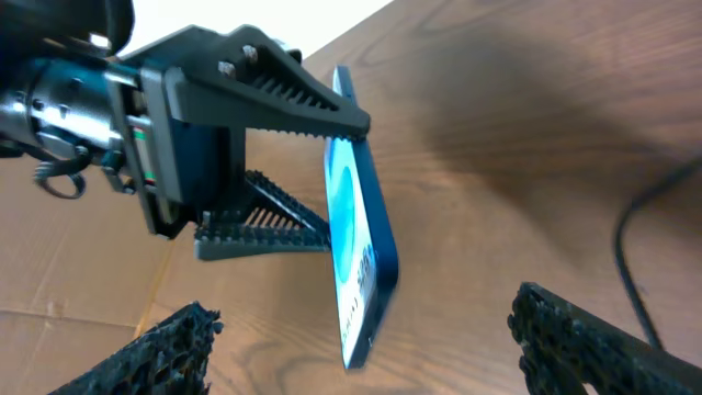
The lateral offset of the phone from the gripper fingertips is 0.6cm right.
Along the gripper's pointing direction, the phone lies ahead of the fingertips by 2.6cm.
